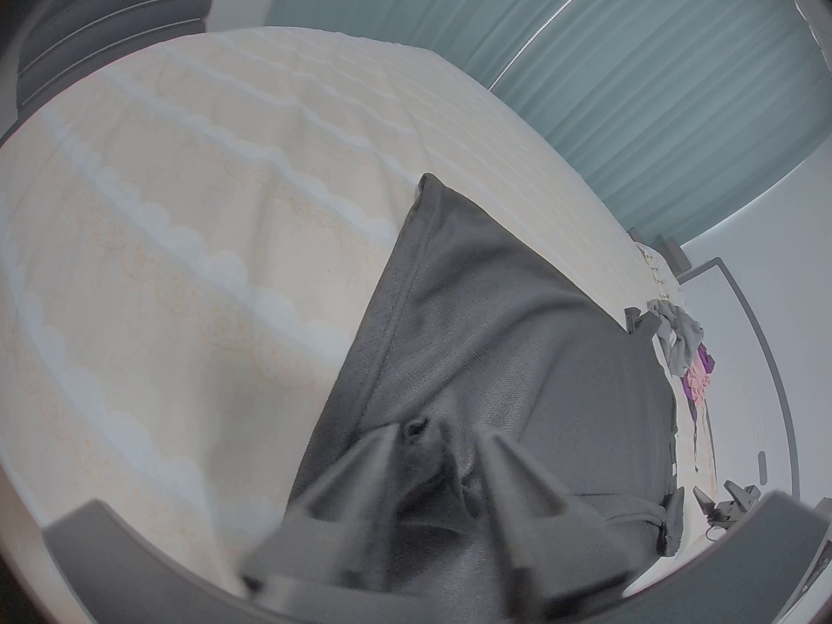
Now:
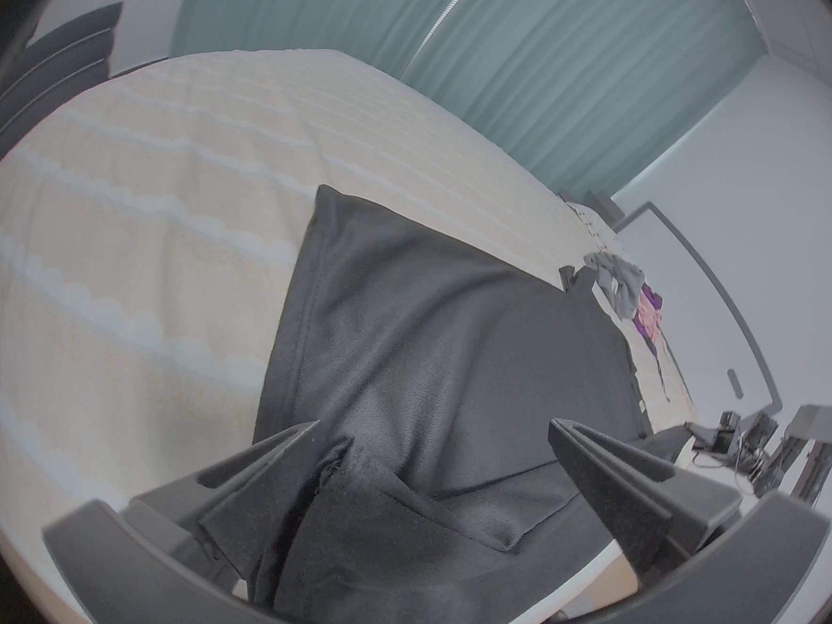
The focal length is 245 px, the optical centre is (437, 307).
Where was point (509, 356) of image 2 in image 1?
[574, 386]
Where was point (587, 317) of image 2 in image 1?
[643, 365]
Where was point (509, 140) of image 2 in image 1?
[587, 168]
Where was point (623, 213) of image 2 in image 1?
[690, 264]
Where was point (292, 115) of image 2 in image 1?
[396, 102]
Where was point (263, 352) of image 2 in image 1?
[349, 326]
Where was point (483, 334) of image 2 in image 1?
[556, 359]
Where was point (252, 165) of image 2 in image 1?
[358, 140]
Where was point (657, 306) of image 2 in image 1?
[708, 370]
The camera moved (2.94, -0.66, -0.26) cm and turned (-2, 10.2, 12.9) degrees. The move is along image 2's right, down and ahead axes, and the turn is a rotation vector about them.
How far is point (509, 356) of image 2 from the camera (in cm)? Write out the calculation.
In image 1: (574, 386)
Lens distortion: too large to triangulate
Depth by eye ≈ 20.9 cm
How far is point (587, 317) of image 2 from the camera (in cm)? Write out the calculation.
In image 1: (643, 365)
Lens distortion: too large to triangulate
Depth by eye ≈ 39.9 cm
